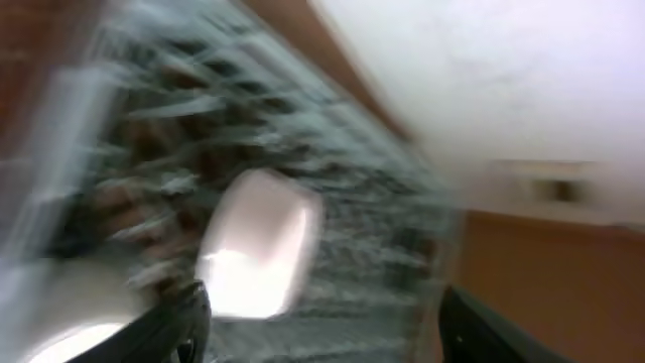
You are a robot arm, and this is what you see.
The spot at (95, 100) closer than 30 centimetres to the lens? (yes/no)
Yes.
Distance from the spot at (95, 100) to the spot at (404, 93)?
37.9 centimetres.
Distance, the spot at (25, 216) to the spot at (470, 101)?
47.1 centimetres.
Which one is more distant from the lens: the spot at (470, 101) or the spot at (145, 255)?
The spot at (470, 101).
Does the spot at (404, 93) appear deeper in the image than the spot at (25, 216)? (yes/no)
Yes.
